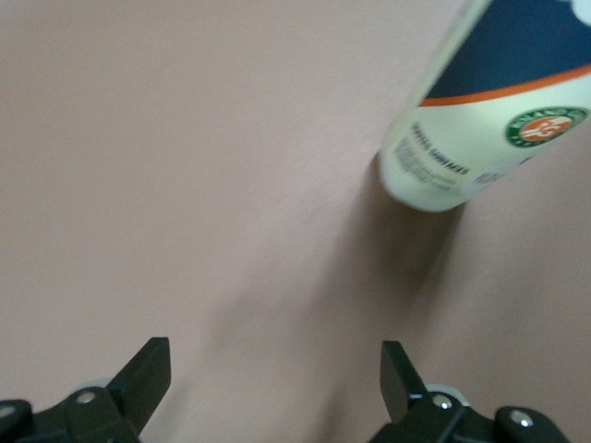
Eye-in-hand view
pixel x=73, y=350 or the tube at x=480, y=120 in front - The tube at x=480, y=120.
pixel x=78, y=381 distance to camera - 0.206 m.
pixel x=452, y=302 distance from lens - 0.240 m.
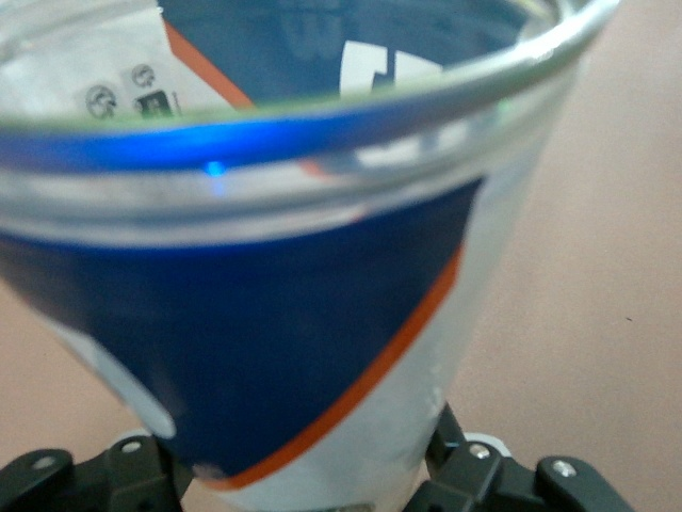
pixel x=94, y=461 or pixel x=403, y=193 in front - Pixel x=94, y=461.
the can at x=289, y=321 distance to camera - 0.100 m.
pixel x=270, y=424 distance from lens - 0.104 m.
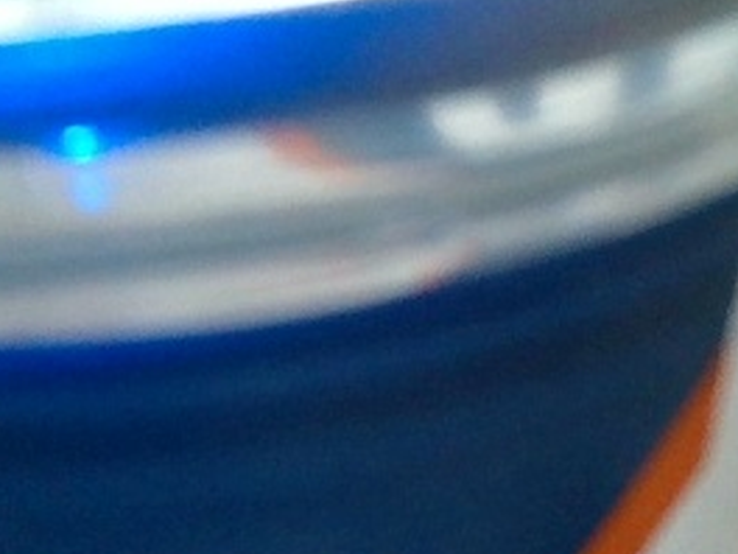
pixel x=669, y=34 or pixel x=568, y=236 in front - Pixel x=568, y=236.
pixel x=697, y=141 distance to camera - 0.146 m.
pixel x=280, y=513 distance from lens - 0.087 m.
